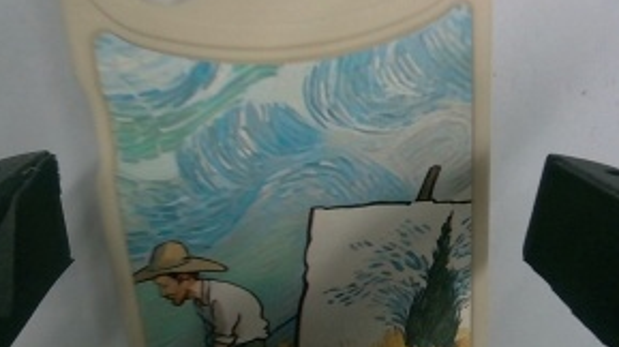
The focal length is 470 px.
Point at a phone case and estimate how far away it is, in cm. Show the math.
Position in the image: (281, 206)
Edges: (103, 197), (487, 197)
Size in pixels = 487 - 103 = 384 px
Physical size ≈ 8.2 cm
Depth = focal length × physical size / size in pixels = 470 × 8.2 / 384 = 10.0 cm
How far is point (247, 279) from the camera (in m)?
0.097
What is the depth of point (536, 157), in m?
0.113
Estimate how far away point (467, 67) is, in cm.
9.5
